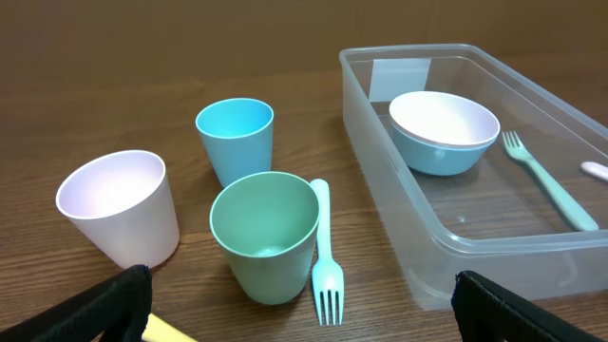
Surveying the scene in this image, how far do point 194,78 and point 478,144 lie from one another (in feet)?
1.600

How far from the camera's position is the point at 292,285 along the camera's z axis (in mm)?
222

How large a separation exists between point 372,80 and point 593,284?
0.312 metres

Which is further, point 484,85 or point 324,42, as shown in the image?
point 324,42

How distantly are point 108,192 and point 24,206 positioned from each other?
0.497 feet

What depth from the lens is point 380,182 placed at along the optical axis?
0.982ft

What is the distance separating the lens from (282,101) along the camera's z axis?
506mm

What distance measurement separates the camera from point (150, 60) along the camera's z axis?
54.2 cm

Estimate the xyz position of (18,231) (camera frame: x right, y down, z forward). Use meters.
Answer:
(-0.283, 0.058, 0.301)

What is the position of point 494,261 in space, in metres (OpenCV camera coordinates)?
(0.111, 0.053, 0.181)

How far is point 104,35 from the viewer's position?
0.506m

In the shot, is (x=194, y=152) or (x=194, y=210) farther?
(x=194, y=152)

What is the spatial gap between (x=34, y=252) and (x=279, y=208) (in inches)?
9.26

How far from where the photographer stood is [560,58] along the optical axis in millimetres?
644

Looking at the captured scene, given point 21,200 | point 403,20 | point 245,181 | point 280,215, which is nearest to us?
point 245,181

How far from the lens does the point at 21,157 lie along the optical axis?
0.396 metres

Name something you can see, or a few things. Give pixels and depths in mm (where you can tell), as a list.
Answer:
- bowl (444,128): 380 mm
- tub wall (380,180)

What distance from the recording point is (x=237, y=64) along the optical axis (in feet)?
1.876
